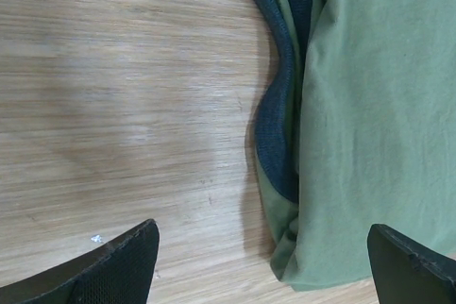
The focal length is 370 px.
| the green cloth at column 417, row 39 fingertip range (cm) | 14.4 |
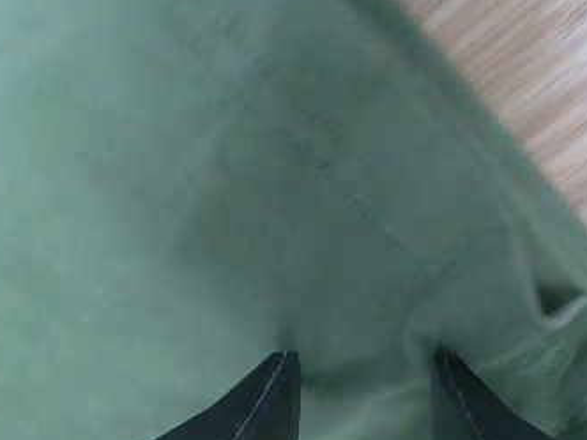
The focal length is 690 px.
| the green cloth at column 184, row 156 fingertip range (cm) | 6.0 |
